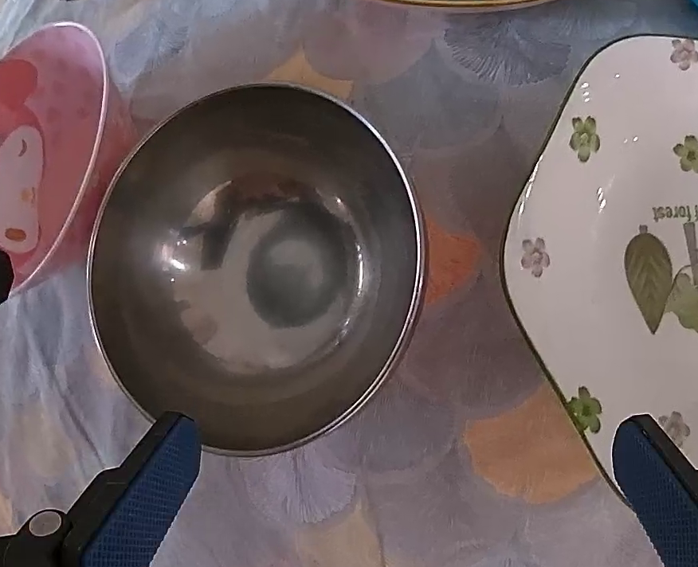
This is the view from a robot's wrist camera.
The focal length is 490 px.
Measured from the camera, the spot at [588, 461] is 0.154 metres away.
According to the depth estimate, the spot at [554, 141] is 0.171 metres from the camera.
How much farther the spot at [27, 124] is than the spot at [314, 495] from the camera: 0.050 metres.
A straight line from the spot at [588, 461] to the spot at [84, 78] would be 0.291 metres long.
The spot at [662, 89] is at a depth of 0.161 metres.
